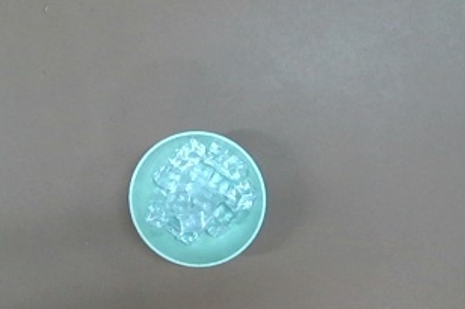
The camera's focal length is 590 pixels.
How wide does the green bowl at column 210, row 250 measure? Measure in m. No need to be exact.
0.13 metres
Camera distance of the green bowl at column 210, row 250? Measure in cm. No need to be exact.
60 centimetres
